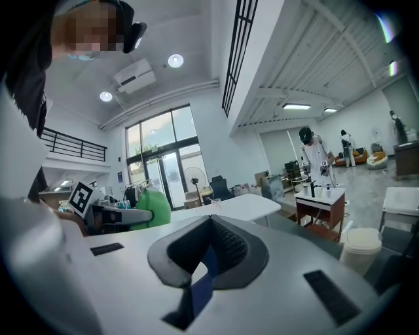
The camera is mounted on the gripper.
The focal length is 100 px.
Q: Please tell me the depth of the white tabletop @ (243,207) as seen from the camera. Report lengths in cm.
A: 78cm
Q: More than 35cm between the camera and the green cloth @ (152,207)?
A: No
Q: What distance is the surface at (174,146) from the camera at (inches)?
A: 155in
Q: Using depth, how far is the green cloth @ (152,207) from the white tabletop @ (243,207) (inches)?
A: 30in
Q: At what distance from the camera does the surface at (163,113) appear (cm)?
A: 415cm
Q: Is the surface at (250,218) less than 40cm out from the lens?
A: No
